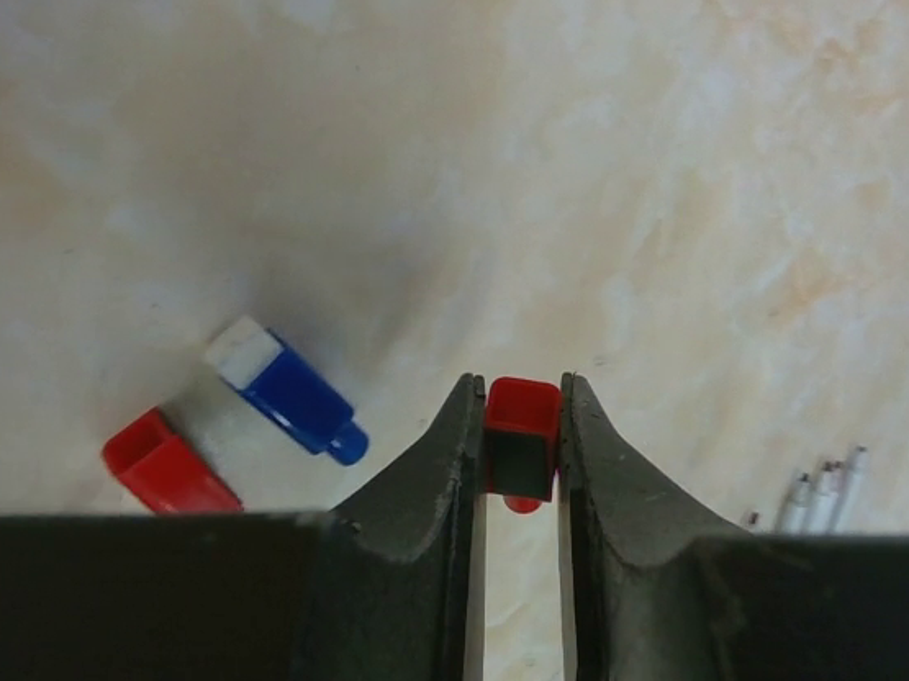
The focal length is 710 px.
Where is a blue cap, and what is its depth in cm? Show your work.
Position in the image: (289, 395)
Endpoints: (270, 420), (313, 368)
Apparent size = √((313 - 270)² + (420 - 368)²) = 67 px
True size ≈ 1.3 cm
Distance = focal length × true size / apparent size = 710 × 1.3 / 67 = 13.8 cm
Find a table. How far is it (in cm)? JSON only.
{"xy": [736, 156], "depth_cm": 23.2}
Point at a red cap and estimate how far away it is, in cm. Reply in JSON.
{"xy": [523, 432], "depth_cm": 12.6}
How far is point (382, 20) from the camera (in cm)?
13.8
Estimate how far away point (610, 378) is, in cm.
22.3
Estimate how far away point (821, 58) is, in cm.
24.8
